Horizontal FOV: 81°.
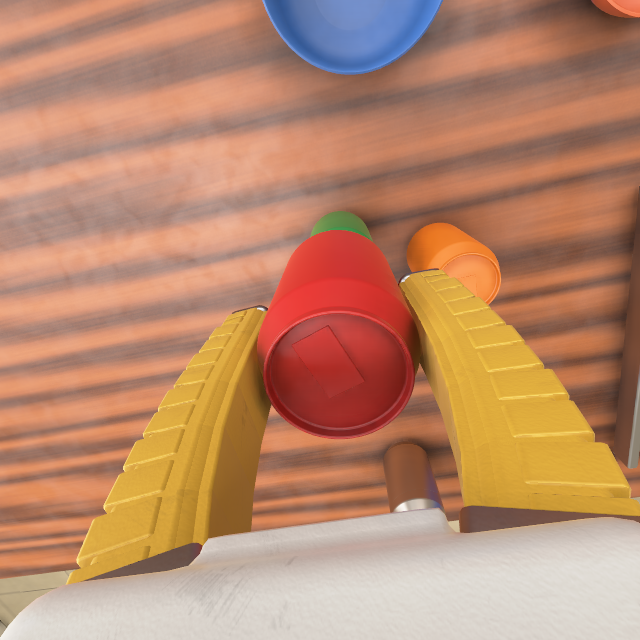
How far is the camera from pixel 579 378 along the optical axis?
17.55 inches

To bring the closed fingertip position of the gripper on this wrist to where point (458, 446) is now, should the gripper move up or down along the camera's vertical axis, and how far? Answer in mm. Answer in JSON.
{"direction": "down", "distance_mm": 24}

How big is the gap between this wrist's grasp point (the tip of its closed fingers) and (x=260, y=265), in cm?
25.2

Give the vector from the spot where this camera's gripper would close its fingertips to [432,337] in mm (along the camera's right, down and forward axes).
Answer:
(25, 4, -57)

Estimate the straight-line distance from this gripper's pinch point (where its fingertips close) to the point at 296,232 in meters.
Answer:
0.238

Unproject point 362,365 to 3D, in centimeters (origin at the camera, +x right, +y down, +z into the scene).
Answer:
(1.4, 1.5, 12.3)

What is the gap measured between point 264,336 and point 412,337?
50 mm

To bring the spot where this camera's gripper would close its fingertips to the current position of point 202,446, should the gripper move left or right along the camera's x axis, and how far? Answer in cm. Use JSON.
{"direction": "left", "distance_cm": 3.6}

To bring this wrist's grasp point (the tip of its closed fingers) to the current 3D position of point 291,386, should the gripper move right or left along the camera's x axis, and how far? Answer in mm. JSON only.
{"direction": "left", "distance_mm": 18}

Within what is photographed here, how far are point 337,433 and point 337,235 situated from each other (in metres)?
0.097

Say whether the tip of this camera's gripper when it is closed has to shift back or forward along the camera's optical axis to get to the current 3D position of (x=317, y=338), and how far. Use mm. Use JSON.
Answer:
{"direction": "back", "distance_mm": 50}

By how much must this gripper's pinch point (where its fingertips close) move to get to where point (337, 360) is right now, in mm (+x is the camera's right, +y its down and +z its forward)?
(-3, 12, -47)

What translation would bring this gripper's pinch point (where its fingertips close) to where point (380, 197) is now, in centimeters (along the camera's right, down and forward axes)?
(5.1, -12.1, 20.1)

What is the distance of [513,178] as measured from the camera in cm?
35.7

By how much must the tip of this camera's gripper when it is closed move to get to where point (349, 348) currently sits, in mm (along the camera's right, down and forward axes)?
(1, 8, -47)

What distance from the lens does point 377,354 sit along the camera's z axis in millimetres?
121

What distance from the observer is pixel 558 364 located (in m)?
0.439

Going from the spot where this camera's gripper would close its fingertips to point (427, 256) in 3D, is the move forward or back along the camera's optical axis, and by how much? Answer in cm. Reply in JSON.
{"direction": "forward", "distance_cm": 14.1}

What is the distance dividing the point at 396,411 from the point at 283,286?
0.061 meters

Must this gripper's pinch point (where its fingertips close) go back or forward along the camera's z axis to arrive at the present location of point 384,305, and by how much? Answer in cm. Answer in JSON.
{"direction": "back", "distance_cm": 4.7}
